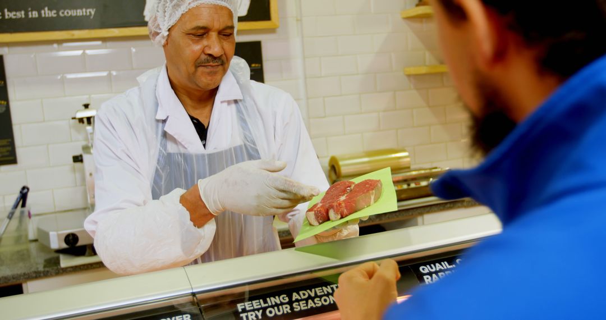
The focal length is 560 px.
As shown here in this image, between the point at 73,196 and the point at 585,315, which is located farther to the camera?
the point at 73,196

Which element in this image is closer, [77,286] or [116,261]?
[77,286]

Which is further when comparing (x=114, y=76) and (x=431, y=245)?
(x=114, y=76)

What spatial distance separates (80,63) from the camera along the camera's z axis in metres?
3.30

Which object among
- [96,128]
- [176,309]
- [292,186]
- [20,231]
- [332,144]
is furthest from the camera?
[332,144]

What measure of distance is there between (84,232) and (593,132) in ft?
8.48

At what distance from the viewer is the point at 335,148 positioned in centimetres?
380

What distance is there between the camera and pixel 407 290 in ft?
3.96

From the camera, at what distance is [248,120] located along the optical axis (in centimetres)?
213

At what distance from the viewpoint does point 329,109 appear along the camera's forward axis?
377 centimetres

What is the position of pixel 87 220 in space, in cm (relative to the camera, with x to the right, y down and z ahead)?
(-71, 20, 184)

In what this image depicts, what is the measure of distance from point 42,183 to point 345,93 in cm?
198

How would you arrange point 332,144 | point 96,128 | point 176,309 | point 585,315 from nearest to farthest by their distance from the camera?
point 585,315 < point 176,309 < point 96,128 < point 332,144

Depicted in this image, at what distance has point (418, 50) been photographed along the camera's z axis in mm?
3945

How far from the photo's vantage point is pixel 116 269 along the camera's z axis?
175cm

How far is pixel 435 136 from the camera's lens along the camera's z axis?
13.3ft

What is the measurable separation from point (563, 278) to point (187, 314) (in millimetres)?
862

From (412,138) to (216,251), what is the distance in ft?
7.45

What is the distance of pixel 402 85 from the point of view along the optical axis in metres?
3.93

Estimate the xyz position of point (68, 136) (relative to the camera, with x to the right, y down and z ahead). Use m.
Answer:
(-1.37, -0.14, 3.29)

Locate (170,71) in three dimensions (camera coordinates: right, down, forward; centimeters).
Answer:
(-50, -33, 212)

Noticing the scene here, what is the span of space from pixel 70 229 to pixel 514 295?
2.59 meters

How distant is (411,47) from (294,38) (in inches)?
33.3
